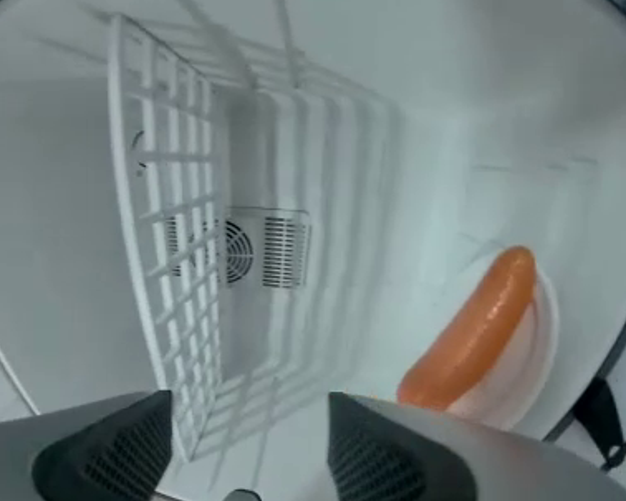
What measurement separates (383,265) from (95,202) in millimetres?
349

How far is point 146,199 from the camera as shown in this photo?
0.875ft

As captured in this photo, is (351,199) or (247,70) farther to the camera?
(351,199)

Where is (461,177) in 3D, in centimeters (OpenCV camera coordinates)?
(16.2, -7.9, 26.3)

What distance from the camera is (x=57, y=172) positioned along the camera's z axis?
0.154 m

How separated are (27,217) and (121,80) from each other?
0.550 ft

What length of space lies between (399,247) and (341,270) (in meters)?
0.074

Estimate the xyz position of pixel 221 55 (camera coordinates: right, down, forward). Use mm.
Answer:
(-54, -133, 139)

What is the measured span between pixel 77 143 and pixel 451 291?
18.06 inches

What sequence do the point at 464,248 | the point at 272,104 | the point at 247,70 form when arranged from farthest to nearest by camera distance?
the point at 464,248 > the point at 272,104 > the point at 247,70

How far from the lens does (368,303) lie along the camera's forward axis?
1.063 feet

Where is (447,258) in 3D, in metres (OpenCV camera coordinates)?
(0.162, 0.008, 0.297)

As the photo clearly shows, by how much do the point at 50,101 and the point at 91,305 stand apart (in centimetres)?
22.0

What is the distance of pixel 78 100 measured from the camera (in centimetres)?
14.7

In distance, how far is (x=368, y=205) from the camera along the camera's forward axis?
28.7 centimetres

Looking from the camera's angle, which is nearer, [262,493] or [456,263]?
[262,493]

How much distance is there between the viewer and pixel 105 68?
0.384ft

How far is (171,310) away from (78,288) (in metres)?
0.154

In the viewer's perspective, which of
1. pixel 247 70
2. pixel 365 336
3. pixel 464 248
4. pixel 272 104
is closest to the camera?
pixel 247 70

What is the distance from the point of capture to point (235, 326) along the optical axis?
327 millimetres

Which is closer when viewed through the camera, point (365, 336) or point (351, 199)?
point (351, 199)

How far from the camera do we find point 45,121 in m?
0.129

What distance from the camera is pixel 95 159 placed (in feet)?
0.672
